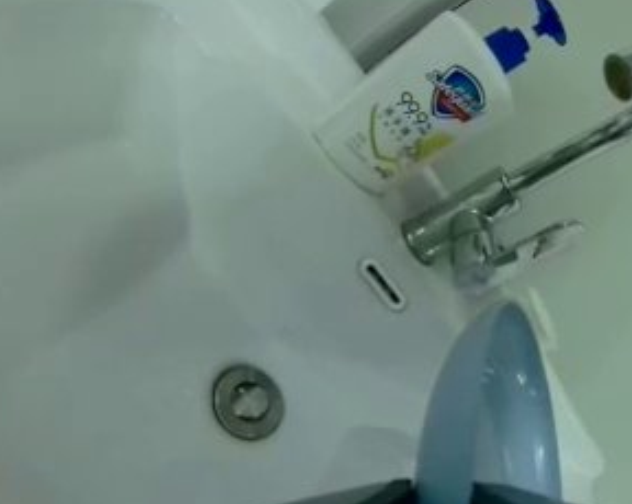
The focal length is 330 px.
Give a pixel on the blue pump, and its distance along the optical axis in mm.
<508, 49>, 202 mm
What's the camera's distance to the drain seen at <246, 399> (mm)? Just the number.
273
